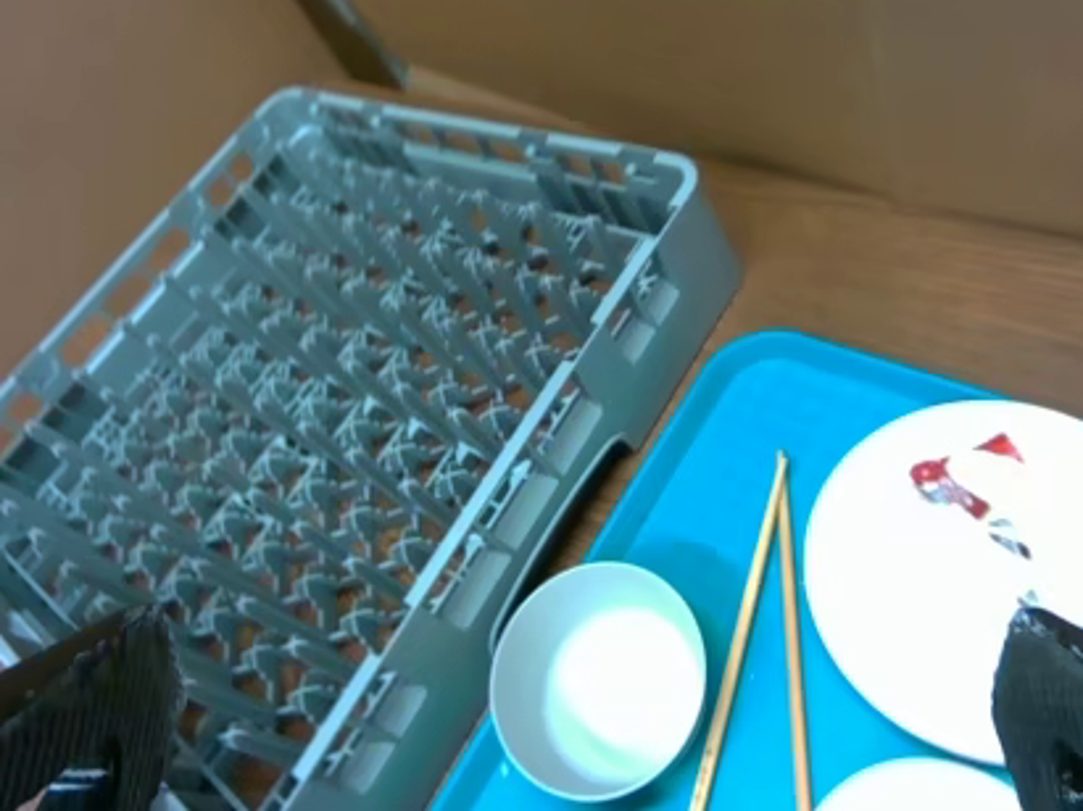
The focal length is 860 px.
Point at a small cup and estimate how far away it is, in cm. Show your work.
Position in the image: (599, 667)
Opposite edges: (491, 683), (704, 683)
Apparent size = 704 - 491 = 213 px
Physical size ≈ 11.5 cm
Distance from the camera = focal length · physical size / apparent size = 860 · 11.5 / 213 = 46.4 cm
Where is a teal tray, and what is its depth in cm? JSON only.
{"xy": [791, 393], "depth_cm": 54.5}
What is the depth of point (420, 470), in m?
0.611
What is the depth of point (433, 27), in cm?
80.0
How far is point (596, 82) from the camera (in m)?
0.708
